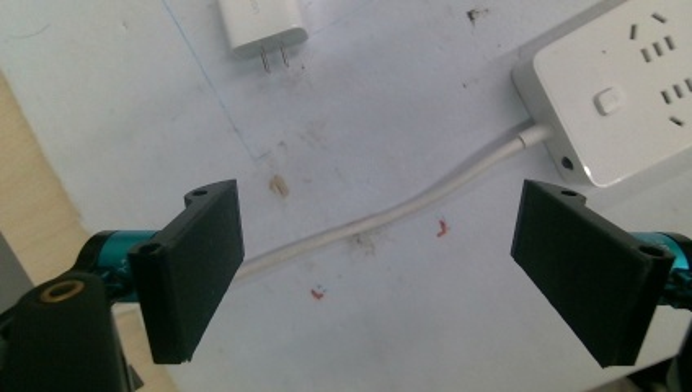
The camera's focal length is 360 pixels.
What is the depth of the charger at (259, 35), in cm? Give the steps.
Physical span ≈ 4.7 cm
Endpoints: (229, 35), (307, 35)
Span in the image = 307 - 229 = 78 px
Depth = focal length × physical span / span in the image = 360 × 4.7 / 78 = 21.7 cm
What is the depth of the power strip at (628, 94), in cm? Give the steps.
Physical span ≈ 8.5 cm
Endpoints: (593, 22), (662, 161)
Span in the image = √((662 - 593)² + (161 - 22)²) = 155 px
Depth = focal length × physical span / span in the image = 360 × 8.5 / 155 = 19.7 cm
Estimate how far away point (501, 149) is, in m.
0.21
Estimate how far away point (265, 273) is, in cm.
24.8
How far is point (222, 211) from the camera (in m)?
0.10
